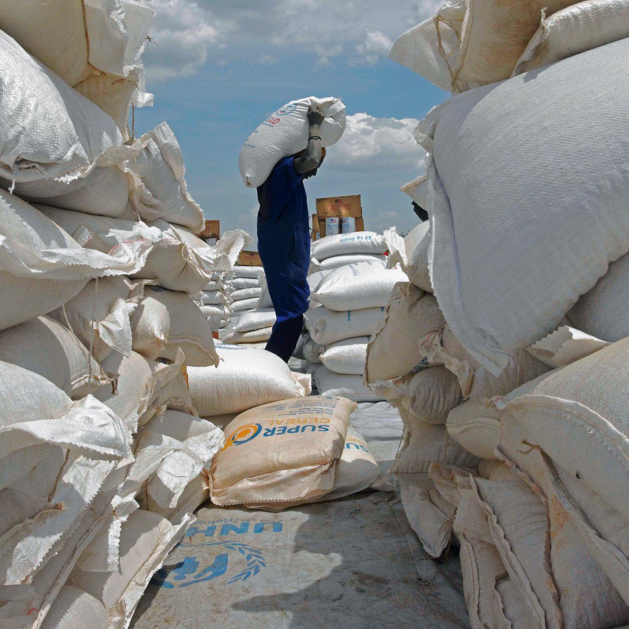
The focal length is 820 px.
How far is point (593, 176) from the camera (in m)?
2.137
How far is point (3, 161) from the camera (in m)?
2.421
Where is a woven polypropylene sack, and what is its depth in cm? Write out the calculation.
Pixel: (243, 380)
Endpoints: (189, 386), (306, 375)
Size in the image = √((306 − 189)² + (386 − 375)²) = 118 px
Physical size ≈ 63.3 cm
Distance from the camera = focal length × physical size ÷ size in the image = 820 × 63.3 ÷ 118 = 439.9 cm
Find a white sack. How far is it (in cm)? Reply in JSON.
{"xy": [46, 355], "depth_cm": 250.4}
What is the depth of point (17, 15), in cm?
272.3
